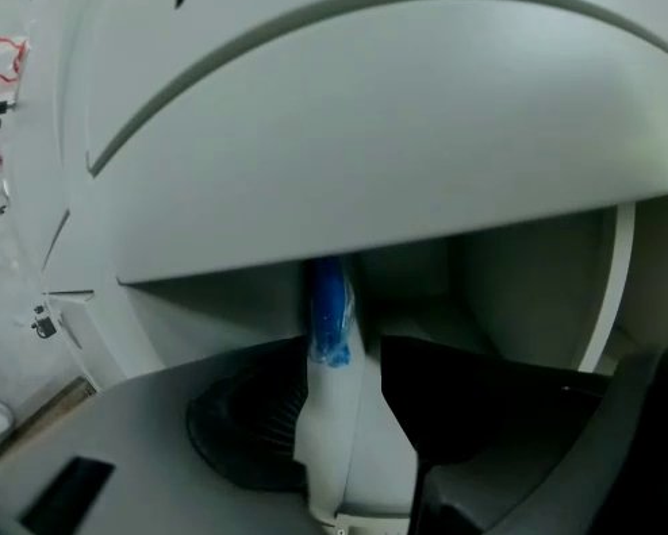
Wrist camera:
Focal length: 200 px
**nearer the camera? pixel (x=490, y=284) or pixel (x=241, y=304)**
pixel (x=241, y=304)

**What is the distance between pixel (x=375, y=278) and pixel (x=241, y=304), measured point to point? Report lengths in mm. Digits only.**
415

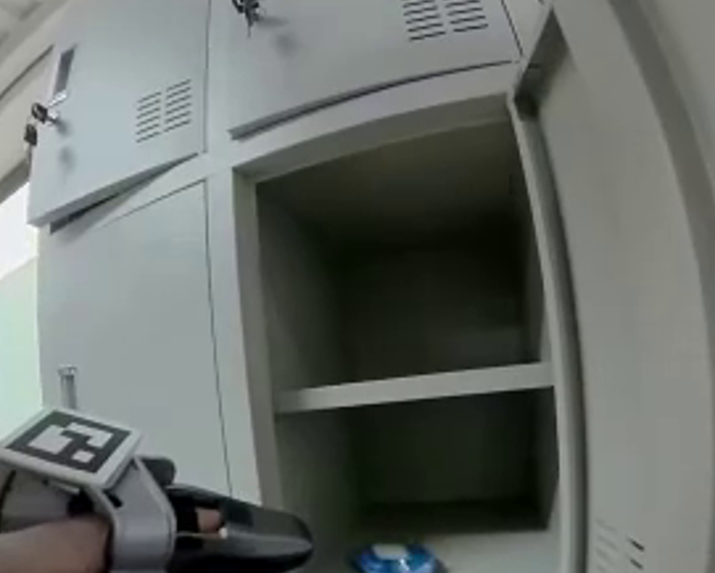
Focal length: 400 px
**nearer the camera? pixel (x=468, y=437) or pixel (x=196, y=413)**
pixel (x=196, y=413)

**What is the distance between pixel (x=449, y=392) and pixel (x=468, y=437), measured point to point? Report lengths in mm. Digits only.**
378

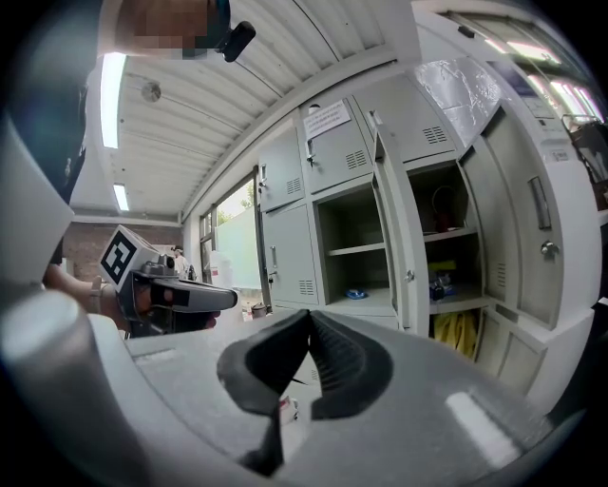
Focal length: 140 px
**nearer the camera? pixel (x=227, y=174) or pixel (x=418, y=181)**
pixel (x=418, y=181)

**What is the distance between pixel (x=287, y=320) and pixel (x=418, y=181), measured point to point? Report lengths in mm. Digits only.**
622

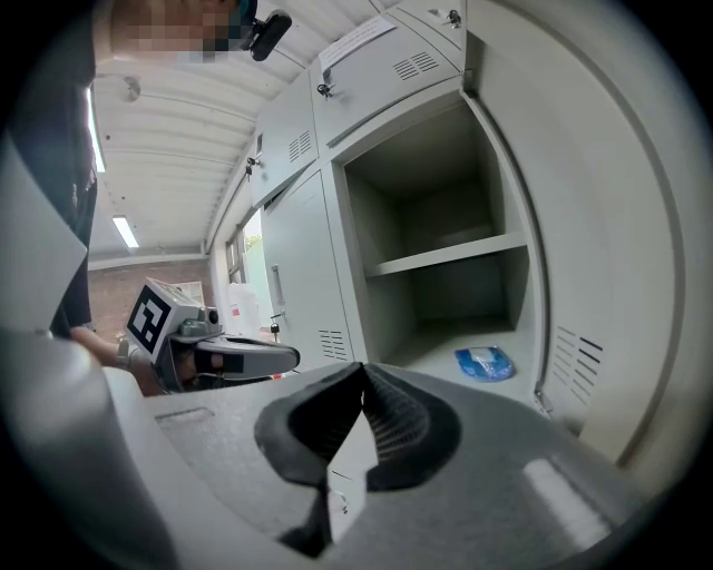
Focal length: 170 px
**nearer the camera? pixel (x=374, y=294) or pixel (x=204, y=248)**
pixel (x=374, y=294)

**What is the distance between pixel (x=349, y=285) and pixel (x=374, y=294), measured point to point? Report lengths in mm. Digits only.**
88

